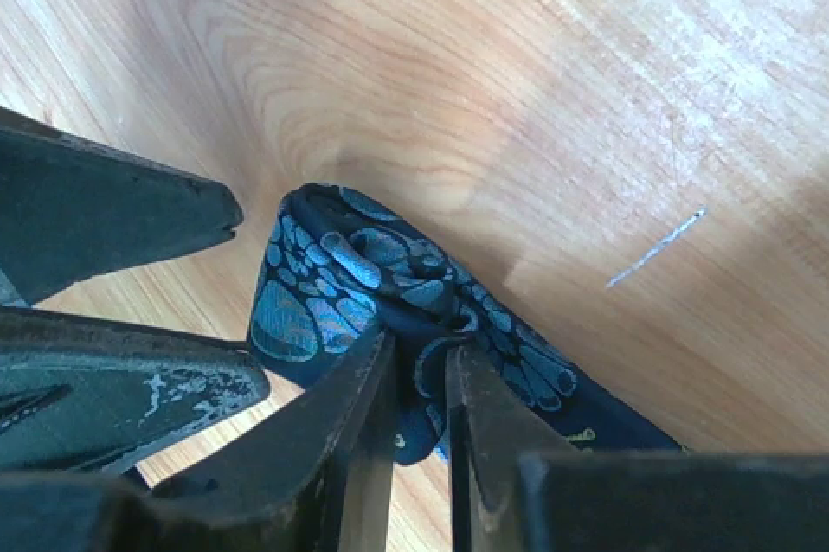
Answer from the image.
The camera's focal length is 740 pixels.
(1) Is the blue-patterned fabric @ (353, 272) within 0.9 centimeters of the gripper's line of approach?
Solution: Nope.
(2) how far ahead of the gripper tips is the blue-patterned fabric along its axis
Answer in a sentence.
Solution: It's 0.7 centimeters.
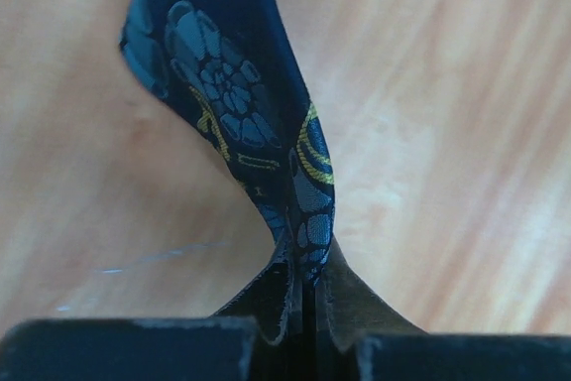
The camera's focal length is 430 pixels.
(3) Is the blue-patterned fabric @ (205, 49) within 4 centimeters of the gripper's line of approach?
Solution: Nope.
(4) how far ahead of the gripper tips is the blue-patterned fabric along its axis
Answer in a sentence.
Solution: It's 2.7 centimeters.
